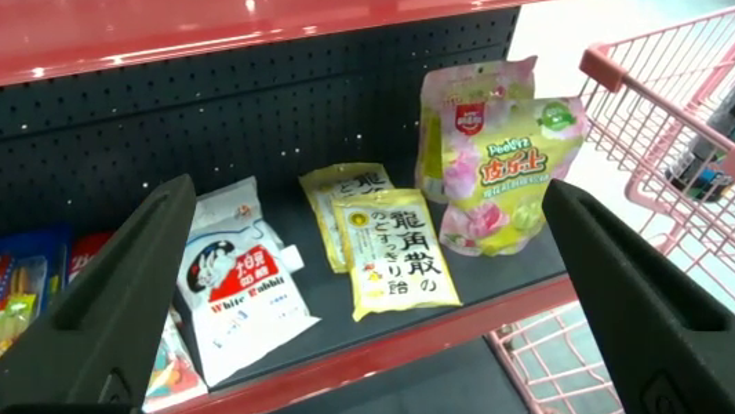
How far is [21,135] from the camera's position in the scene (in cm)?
50.8

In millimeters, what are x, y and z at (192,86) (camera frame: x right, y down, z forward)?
(-219, -151, 556)

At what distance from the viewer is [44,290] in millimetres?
504

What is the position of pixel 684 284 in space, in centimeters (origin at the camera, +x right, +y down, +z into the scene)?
(6.2, 1.5, 9.3)

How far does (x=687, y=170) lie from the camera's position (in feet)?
1.825

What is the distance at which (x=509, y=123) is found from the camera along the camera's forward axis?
530 mm

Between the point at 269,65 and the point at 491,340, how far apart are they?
0.697m

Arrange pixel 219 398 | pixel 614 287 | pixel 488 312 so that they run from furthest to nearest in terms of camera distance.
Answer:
pixel 488 312 > pixel 219 398 > pixel 614 287

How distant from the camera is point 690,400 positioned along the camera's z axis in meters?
0.078

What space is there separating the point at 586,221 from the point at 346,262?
18.50 inches

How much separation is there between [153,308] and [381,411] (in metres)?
0.829

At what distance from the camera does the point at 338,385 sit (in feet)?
1.740

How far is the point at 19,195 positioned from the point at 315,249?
0.379 meters

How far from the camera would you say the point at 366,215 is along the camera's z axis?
0.613 meters

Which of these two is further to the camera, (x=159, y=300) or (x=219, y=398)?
(x=219, y=398)

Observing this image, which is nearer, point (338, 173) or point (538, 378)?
point (338, 173)

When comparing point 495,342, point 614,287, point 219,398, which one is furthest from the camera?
point 495,342

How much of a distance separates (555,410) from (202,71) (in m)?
0.860

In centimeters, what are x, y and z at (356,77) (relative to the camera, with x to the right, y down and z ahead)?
(-1.6, -18.1, 64.0)

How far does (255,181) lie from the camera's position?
0.624m

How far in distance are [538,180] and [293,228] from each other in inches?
12.62

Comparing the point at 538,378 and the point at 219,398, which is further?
the point at 538,378

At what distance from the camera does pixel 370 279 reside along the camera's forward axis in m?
0.546
